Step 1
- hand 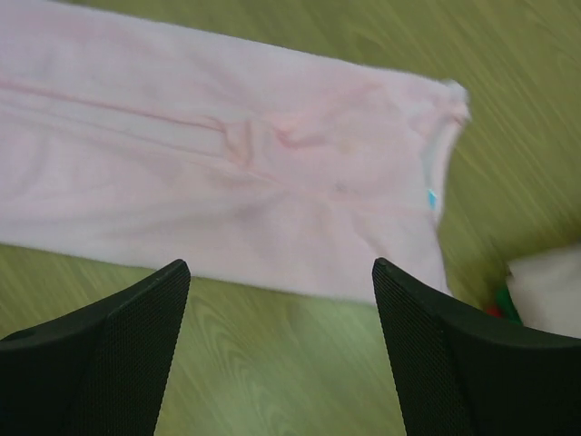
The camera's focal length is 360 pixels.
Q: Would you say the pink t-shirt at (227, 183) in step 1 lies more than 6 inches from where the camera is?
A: yes
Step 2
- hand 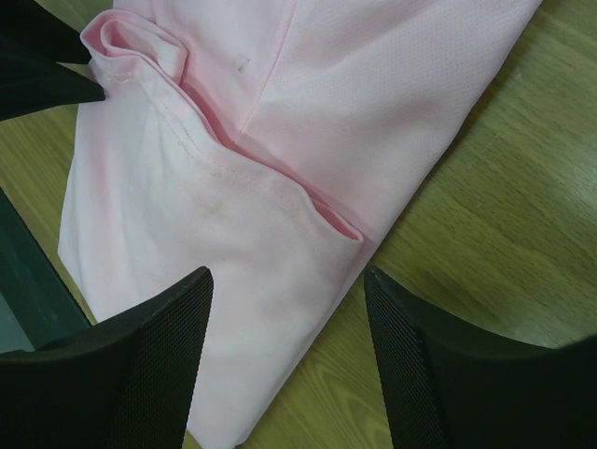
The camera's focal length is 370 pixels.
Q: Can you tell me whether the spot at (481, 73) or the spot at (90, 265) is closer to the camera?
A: the spot at (481, 73)
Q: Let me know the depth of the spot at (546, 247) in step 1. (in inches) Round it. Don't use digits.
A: fourteen inches
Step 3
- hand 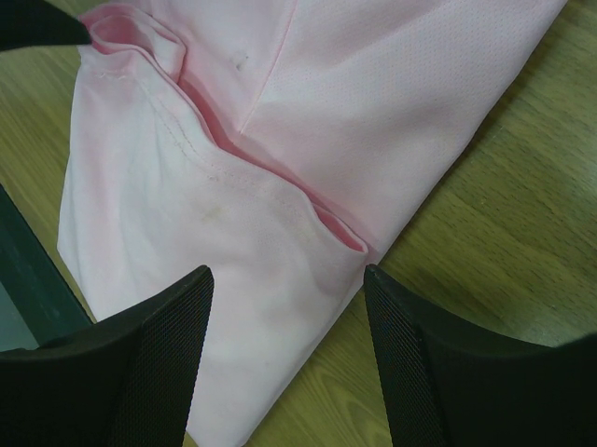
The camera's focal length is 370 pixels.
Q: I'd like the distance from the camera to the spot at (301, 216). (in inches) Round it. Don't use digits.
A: seven inches
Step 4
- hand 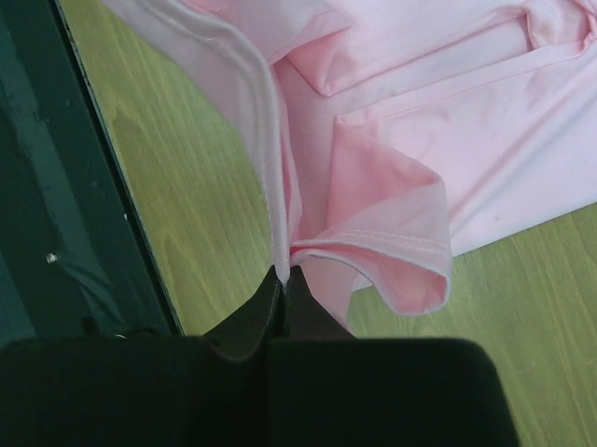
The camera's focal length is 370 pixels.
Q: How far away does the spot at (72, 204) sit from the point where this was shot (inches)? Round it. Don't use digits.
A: twelve inches
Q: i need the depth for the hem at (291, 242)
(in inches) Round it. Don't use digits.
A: five inches
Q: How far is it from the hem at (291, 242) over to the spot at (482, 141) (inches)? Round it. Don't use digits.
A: seven inches
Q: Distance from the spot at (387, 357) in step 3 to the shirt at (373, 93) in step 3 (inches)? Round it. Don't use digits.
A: four inches
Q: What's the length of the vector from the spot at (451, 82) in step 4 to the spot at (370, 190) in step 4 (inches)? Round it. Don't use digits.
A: four inches
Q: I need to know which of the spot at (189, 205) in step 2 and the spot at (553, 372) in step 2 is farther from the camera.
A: the spot at (189, 205) in step 2
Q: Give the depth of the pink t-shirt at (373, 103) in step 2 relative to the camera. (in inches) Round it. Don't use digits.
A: six inches
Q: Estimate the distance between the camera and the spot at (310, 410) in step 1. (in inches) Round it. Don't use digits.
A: thirteen inches
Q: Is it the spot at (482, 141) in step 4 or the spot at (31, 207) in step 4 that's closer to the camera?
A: the spot at (482, 141) in step 4
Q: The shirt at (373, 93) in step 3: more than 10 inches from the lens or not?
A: no
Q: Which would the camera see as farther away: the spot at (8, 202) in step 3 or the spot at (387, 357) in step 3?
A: the spot at (8, 202) in step 3
